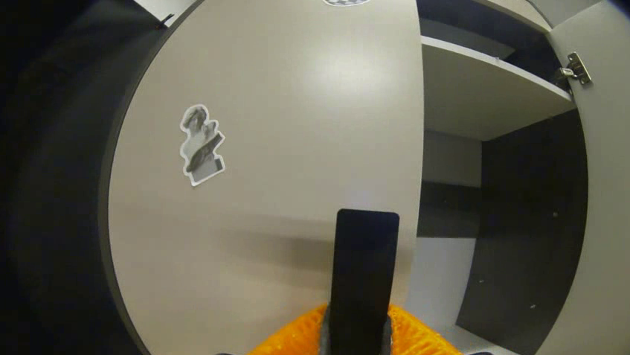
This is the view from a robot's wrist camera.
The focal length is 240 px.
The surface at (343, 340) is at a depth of 9 cm.
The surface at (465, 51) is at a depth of 16 cm.
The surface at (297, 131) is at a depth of 13 cm.
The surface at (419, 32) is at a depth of 14 cm.
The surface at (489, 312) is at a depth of 27 cm.
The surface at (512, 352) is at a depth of 16 cm.
